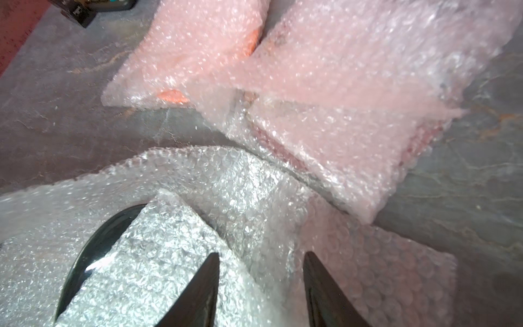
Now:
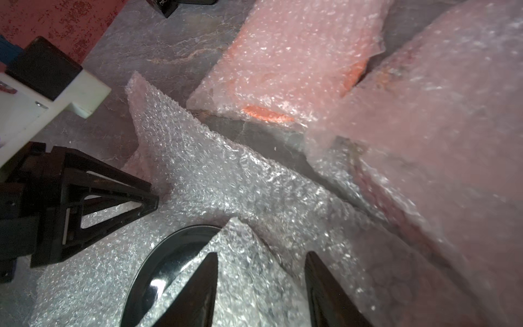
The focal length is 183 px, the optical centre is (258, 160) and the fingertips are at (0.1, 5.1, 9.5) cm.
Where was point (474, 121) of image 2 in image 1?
[325, 64]
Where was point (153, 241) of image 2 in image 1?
[89, 234]
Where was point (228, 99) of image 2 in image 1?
[141, 89]
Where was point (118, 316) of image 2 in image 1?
[55, 316]
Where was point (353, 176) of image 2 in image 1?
[251, 130]
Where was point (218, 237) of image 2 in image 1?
[147, 209]
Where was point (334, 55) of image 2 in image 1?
[227, 33]
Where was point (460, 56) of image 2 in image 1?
[316, 19]
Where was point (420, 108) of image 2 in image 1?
[290, 61]
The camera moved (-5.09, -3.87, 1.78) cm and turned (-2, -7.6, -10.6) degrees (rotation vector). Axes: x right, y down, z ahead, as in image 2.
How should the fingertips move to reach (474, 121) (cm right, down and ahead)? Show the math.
Match in image 1: (325, 64)
Lens distortion: small
With the camera's turn undone = (325, 64) rotated by (2, 7.6, 10.6) degrees = (375, 66)
Parallax in x = 375 - 474 = -99 px
Pixels from centre = 375 - 258 = 117 px
Depth = (focal length * move right - pixels from centre * move ahead) / parallax = (183 * (-5.09) - 117 * 1.78) / (-99) = (-931.47 - 208.26) / (-99) = -1139.73 / (-99) = 11.5 cm
Right of the camera ~ 13.7 cm
Down from the camera ~ -2.2 cm
From the fingertips = (right, down, depth) - fingertips = (13.7, -2.2, 11.5) - (0.1, 5.1, 9.5) = (13.6, -7.3, 2.0) cm
Between the fingers? no
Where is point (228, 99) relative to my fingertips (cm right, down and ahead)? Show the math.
Match in image 1: (141, 89)
Lens distortion: small
With the camera's turn undone = (141, 89) rotated by (2, 7.6, 10.6) degrees = (185, 69)
Parallax in x = 185 - 228 = -43 px
Pixels from centre = 185 - 258 = -73 px
Depth = (focal length * move right - pixels from centre * move ahead) / parallax = (183 * (-5.09) - (-73) * 1.78) / (-43) = (-931.47 - (-129.94)) / (-43) = -801.53 / (-43) = 18.6 cm
Right of the camera ~ -3.0 cm
Down from the camera ~ -5.7 cm
From the fingertips = (right, down, depth) - fingertips = (-3.0, -5.7, 18.6) - (0.1, 5.1, 9.5) = (-3.1, -10.8, 9.1) cm
Between the fingers? no
